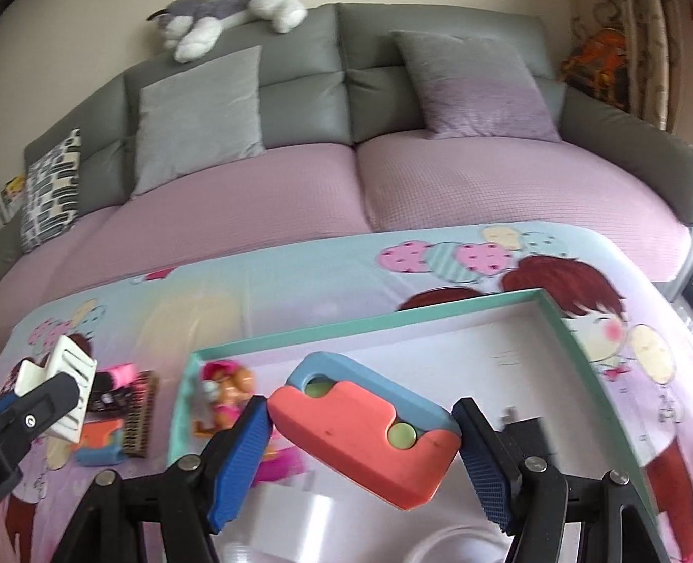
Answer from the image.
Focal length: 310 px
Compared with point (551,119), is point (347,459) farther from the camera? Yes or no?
no

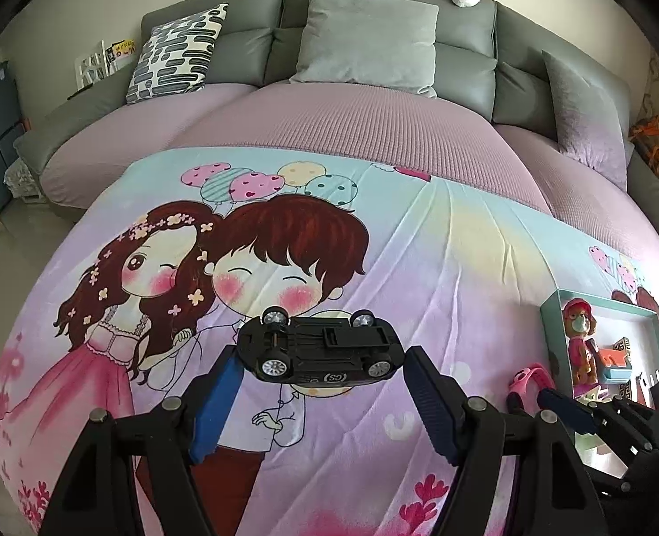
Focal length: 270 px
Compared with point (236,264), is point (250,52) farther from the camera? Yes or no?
yes

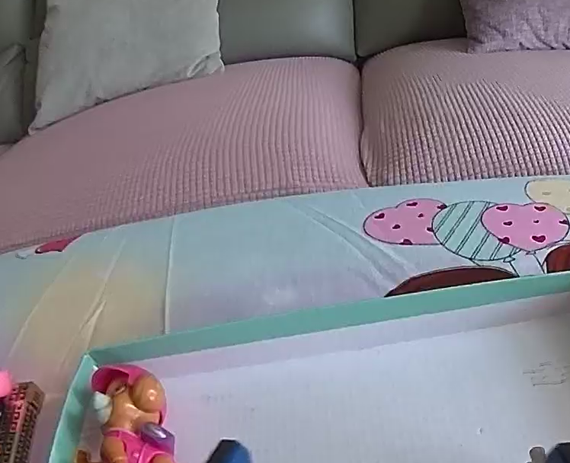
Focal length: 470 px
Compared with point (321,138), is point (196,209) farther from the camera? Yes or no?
no

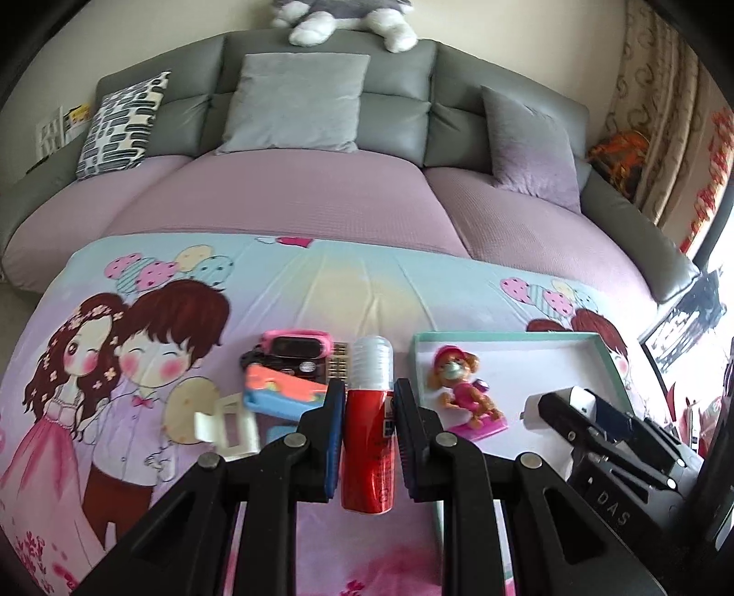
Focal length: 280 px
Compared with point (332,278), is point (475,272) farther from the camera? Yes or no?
yes

